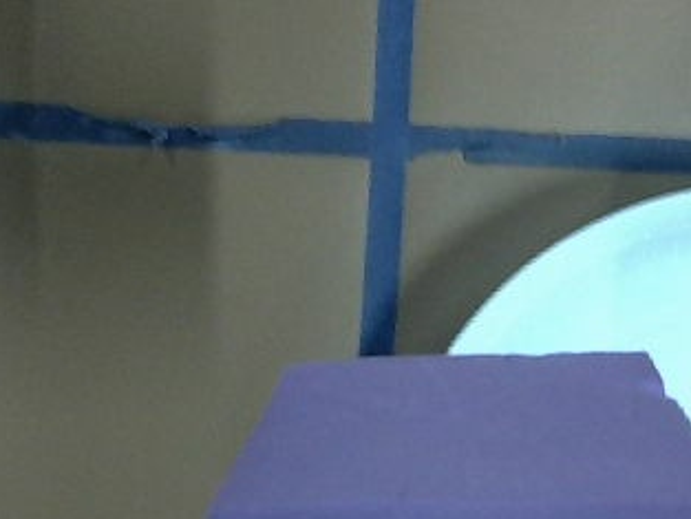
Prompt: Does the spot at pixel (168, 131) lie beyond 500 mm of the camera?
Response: no

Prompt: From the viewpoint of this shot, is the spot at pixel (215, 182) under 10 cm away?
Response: no

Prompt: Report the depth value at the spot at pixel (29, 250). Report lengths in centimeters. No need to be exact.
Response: 28 cm

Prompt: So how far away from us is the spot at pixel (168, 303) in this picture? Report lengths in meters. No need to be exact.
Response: 0.29 m

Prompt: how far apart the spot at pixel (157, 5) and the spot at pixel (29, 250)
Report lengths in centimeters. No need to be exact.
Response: 8 cm

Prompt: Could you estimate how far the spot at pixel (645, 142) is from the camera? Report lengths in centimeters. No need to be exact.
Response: 29 cm

